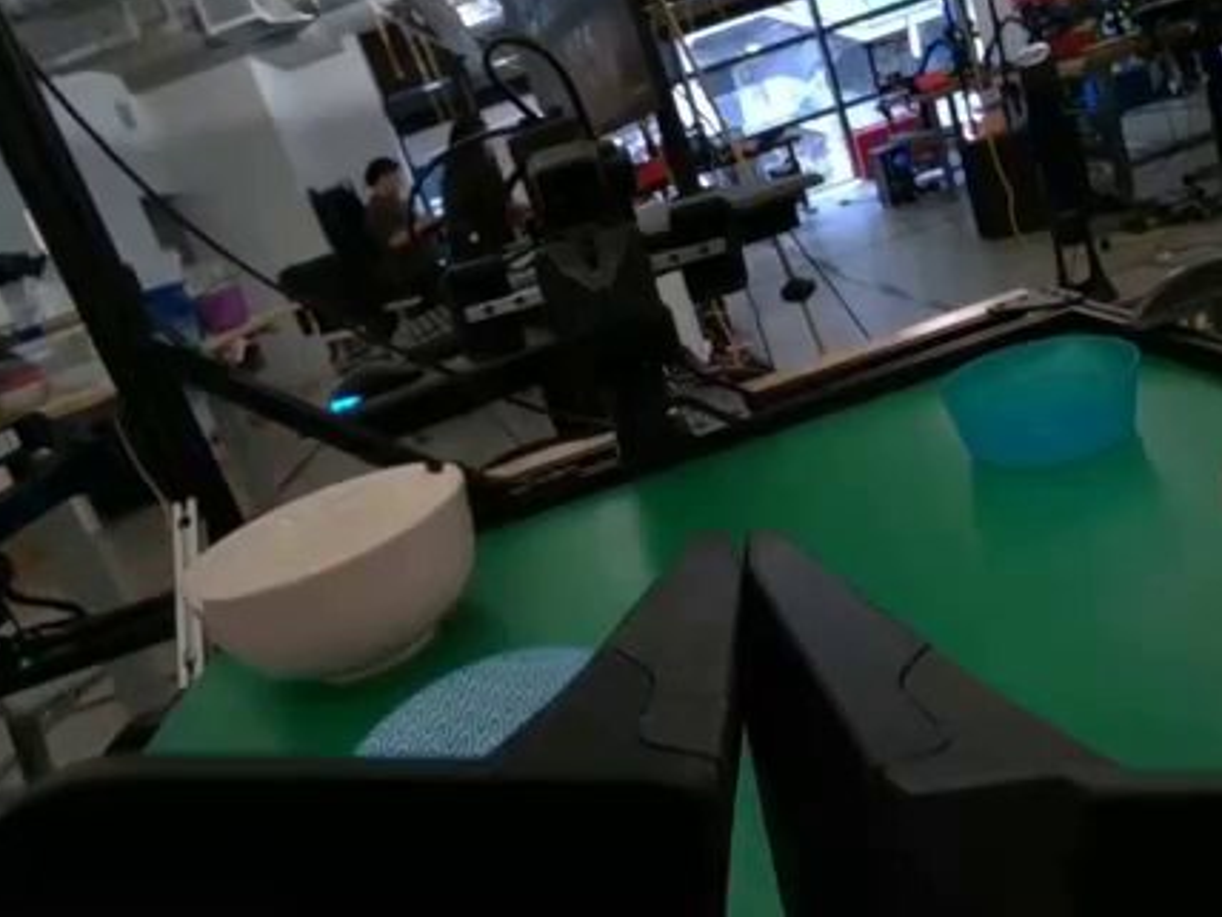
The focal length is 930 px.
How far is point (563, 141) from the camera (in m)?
0.639
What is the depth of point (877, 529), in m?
0.543
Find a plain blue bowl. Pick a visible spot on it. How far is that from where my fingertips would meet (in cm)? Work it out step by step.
Where the fingertips would meet: pixel (734, 566), depth: about 10.9 cm
Plain blue bowl: pixel (1043, 398), depth: about 54.7 cm
Ahead = object depth - fingertip depth = 54.7 - 10.9 = 43.8 cm
Right of the fingertips: about 22.5 cm
Down from the fingertips: about -2.4 cm
Total distance = sqrt(ahead^2 + right^2 + down^2) = sqrt(43.8^2 + 22.5^2 + (-2.4)^2) = 49.3 cm
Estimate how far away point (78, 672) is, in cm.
77.7
